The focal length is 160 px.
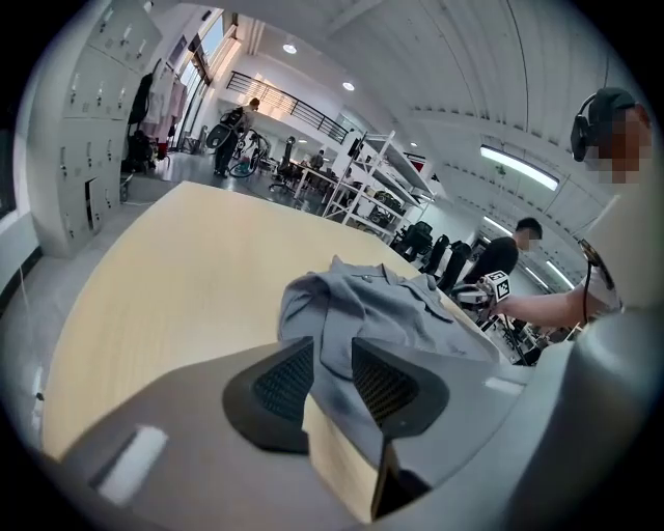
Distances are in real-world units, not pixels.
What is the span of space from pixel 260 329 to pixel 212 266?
11.8 centimetres

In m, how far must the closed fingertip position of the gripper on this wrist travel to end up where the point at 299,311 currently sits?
0.087

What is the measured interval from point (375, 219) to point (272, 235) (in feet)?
9.853

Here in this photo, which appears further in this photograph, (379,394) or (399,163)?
(399,163)

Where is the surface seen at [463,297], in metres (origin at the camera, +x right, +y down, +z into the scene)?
(0.418, 0.104, 0.398)

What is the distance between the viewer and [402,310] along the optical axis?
222 millimetres

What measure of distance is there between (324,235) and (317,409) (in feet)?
1.491

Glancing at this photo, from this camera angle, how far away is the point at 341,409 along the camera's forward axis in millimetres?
108

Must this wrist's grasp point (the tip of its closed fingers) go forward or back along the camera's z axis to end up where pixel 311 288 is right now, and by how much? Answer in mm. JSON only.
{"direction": "forward", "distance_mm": 85}

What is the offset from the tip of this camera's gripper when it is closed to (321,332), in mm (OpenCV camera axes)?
(-18, 27, 64)

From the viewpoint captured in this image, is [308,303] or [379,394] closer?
[379,394]

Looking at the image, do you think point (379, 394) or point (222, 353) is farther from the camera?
point (222, 353)

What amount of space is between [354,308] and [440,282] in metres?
2.183

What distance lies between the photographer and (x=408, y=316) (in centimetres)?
22.1

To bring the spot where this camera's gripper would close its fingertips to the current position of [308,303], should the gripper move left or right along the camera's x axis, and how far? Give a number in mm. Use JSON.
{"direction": "left", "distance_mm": 35}

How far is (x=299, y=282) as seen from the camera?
0.188m

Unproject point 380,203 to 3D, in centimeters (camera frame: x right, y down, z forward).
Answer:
(82.3, -98.4, 239.5)

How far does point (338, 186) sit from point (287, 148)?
1.607m

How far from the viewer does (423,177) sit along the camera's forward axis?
3.172m

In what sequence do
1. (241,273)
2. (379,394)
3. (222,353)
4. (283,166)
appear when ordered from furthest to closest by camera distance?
(283,166) > (241,273) > (222,353) > (379,394)

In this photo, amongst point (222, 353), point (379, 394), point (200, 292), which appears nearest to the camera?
point (379, 394)

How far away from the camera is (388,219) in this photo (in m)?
3.049

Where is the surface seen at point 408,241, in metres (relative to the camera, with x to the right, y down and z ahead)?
(1.483, -0.434, 2.762)

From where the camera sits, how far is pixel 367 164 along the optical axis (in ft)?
6.701

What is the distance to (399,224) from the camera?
3.610 m

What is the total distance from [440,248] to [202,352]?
302.6cm

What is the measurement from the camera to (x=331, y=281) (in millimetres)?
192
